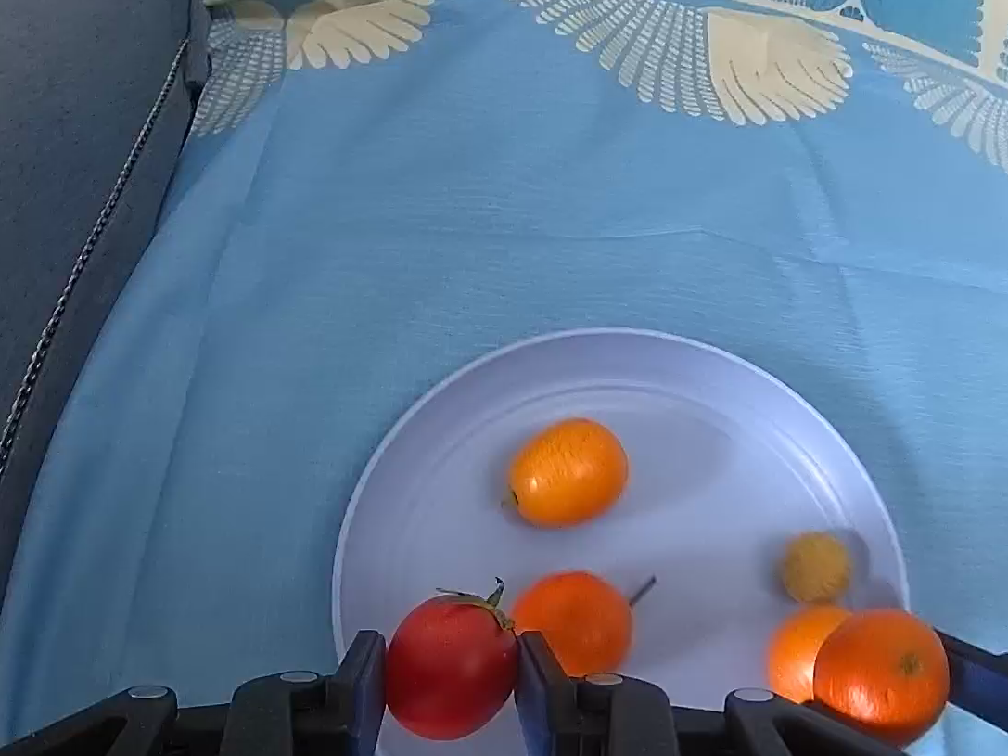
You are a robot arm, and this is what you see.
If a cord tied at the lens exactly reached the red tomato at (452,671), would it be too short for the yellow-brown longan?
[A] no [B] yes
B
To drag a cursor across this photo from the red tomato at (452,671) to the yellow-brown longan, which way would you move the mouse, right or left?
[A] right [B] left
A
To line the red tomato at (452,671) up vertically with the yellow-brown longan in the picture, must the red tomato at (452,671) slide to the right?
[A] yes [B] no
A
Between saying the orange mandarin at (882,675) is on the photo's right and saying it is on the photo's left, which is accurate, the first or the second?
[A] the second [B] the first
B
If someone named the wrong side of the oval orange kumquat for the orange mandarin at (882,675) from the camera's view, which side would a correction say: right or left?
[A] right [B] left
A
